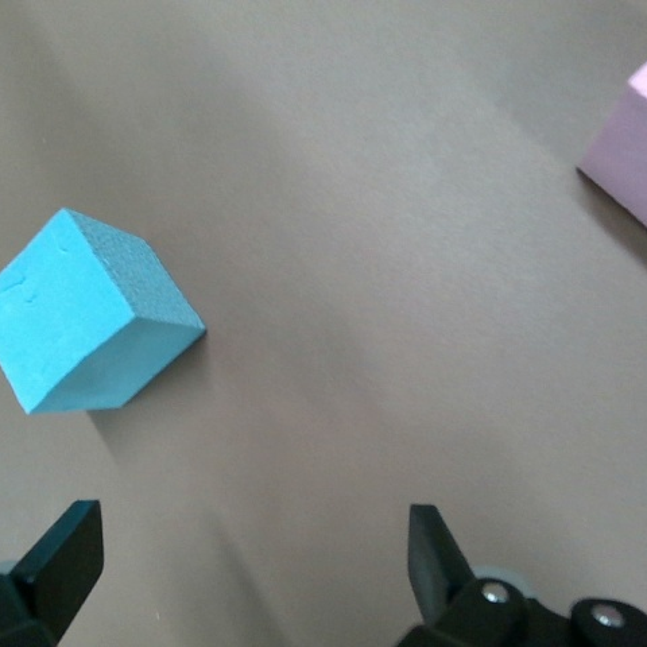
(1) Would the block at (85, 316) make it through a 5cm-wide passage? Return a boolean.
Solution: false
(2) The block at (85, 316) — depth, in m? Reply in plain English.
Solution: The z-distance from the camera to the block at (85, 316) is 0.204m.
